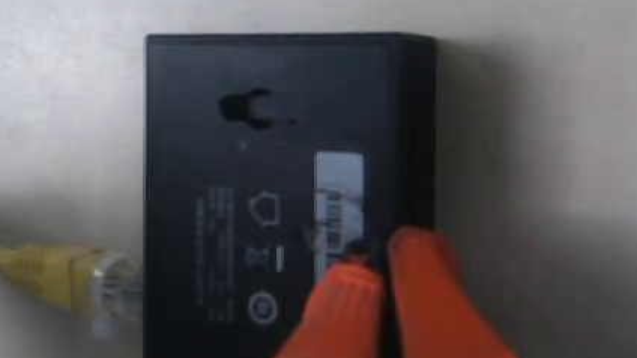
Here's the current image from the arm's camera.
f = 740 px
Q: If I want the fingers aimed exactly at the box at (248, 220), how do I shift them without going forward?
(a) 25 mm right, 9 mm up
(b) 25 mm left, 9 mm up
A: b
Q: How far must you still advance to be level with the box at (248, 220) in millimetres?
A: 12 mm
